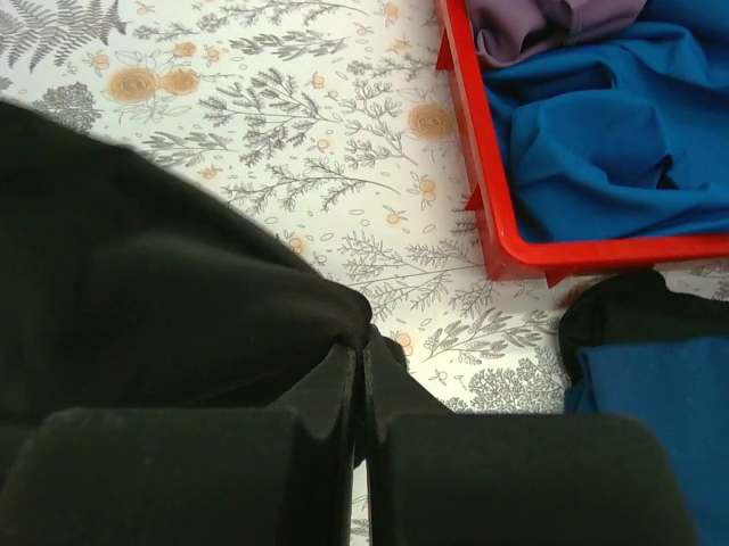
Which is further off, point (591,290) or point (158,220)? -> point (591,290)
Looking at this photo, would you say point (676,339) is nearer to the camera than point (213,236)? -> no
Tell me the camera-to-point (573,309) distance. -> 31.3 cm
